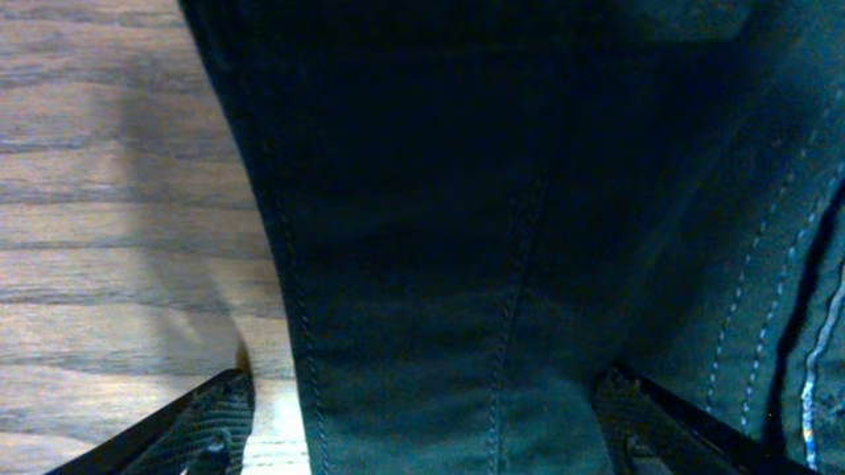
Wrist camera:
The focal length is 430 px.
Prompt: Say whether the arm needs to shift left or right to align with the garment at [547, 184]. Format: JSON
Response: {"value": "right"}

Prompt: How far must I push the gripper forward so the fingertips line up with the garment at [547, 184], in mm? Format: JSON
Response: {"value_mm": 13}

